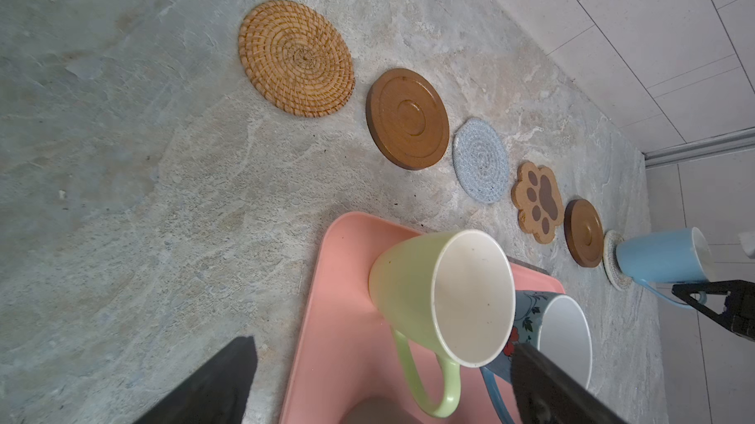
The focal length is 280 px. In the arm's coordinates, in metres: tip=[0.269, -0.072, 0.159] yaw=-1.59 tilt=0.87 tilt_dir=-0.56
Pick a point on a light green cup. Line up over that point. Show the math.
Light green cup: at (454, 264)
Going straight down, the gripper lands at: (280, 302)
Offset right in the picture ≈ 0.125 m
Offset up in the picture ≈ 0.026 m
Picture right, in the arm's axes = (cos(yaw), sin(yaw)) = (cos(-1.59), sin(-1.59)) = (-0.019, -1.000)
Picture up, in the arm's axes = (-sin(yaw), cos(yaw)) = (1.000, -0.019)
Move = offset right × picture right + offset up × picture up = 0.125 × (-0.019, -1.000) + 0.026 × (1.000, -0.019) = (0.024, -0.125) m
Goal = tip + move = (0.269, -0.072) + (0.024, -0.125) = (0.293, -0.197) m
Length of the move = √(0.024² + (-0.125)²) = 0.127 m
Lined up before the move (within 0.02 m)? 0.127 ≥ 0.02, so no
